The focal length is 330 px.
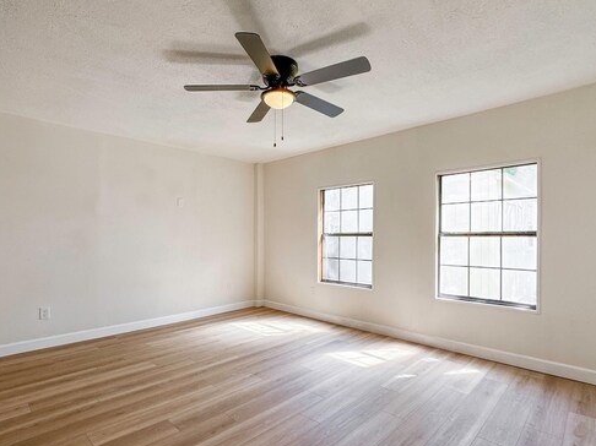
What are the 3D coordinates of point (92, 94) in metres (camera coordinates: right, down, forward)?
(-1.90, -1.17, 3.07)

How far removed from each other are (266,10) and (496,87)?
2.17 metres

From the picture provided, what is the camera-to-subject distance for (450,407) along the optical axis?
2.39 metres

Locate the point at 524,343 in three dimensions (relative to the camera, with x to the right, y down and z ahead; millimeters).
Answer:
(2200, 1190, 3173)

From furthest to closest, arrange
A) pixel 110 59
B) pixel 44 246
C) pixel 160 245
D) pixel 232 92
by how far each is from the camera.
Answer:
pixel 160 245
pixel 44 246
pixel 232 92
pixel 110 59

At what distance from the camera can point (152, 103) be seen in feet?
10.7

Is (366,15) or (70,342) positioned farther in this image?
(70,342)

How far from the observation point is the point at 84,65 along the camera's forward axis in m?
2.55

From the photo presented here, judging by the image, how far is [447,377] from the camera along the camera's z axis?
2911 millimetres

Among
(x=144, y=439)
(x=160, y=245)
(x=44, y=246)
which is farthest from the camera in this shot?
(x=160, y=245)

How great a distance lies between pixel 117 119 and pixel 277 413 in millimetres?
3444

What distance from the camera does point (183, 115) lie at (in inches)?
141

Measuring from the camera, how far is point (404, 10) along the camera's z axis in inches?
78.9

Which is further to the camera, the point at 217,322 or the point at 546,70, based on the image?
the point at 217,322

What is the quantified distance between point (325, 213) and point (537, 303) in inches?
114

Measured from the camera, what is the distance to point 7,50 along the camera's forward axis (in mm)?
2341

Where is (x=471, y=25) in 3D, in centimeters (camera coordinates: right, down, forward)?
(107, -121, 214)

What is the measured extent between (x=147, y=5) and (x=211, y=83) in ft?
3.07

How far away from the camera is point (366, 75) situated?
2.75 meters

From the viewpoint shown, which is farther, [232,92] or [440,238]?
[440,238]

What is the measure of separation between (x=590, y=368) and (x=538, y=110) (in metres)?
2.36

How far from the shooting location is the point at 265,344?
3.75 meters

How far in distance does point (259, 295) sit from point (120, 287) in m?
2.38
